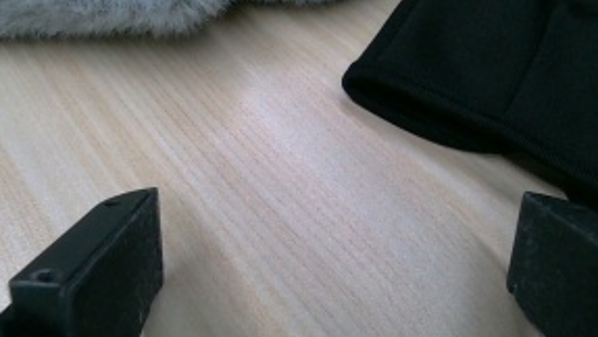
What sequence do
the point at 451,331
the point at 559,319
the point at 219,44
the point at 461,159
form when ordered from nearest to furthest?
the point at 559,319
the point at 451,331
the point at 461,159
the point at 219,44

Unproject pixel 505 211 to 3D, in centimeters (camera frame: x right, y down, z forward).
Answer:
(5.1, 1.1, 11.3)

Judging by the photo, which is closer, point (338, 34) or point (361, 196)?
point (361, 196)

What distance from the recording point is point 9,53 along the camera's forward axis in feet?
0.454

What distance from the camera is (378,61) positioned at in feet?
0.410

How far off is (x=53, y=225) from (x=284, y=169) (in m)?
0.059

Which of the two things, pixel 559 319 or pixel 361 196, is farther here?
pixel 361 196

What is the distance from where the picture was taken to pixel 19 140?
4.80 inches

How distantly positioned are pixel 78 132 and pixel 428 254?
9.8 cm

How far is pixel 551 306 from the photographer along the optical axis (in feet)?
0.251

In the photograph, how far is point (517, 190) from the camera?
0.379 ft

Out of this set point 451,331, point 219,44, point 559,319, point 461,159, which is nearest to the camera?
point 559,319

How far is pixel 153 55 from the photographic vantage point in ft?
0.453

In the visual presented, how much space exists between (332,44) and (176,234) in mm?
74

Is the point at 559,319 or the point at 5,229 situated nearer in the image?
the point at 559,319

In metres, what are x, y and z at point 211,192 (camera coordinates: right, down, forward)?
(-0.022, 0.006, 0.115)

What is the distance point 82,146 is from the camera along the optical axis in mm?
121

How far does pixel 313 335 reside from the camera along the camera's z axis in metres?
0.097

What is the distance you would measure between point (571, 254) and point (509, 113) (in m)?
0.051

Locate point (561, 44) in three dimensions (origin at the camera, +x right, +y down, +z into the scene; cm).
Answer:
(7.1, -3.3, 12.3)

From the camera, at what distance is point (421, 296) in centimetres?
10.2

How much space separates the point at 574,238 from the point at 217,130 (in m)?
0.087

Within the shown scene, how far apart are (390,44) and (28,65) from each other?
108 millimetres
